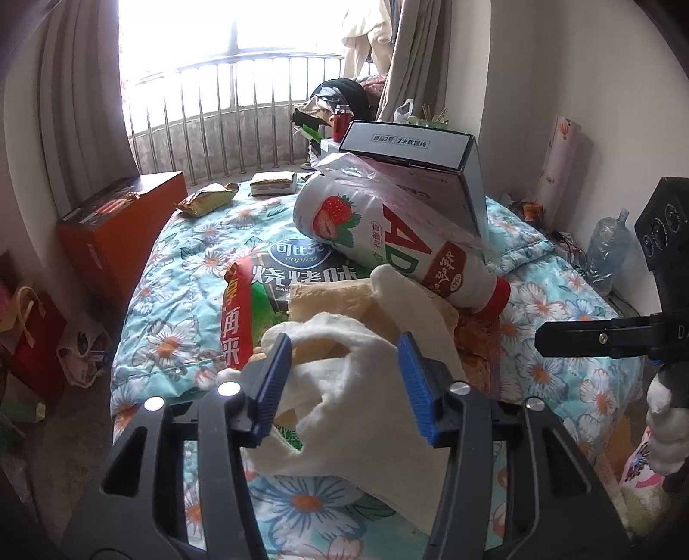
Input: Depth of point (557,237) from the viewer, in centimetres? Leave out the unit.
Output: 119.5
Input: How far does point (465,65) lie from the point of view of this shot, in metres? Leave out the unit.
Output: 0.990
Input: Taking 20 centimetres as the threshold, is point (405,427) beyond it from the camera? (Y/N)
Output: N
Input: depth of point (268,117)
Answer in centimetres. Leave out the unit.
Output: 197.2
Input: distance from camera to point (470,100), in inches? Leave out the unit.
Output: 42.5
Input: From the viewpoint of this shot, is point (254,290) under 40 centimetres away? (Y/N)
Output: Y
